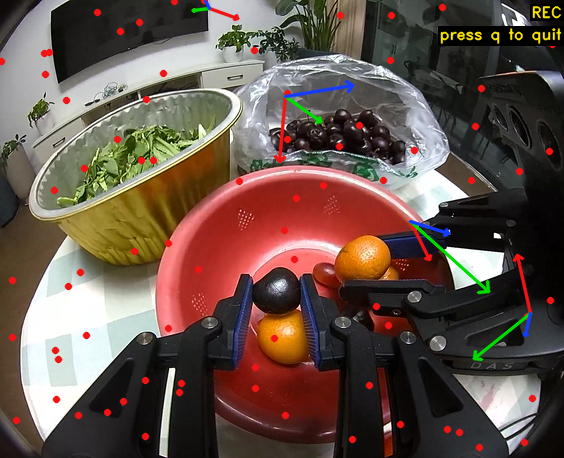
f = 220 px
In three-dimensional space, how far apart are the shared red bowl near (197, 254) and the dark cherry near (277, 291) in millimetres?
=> 60
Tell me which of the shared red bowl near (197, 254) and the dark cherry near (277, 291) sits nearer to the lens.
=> dark cherry
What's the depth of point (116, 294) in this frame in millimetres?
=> 154
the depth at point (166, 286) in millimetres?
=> 109
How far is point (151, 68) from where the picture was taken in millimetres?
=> 1206
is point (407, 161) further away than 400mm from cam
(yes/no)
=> No.
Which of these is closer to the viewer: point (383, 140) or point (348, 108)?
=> point (383, 140)
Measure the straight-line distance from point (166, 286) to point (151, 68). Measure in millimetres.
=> 1966
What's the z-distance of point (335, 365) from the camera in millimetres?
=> 65
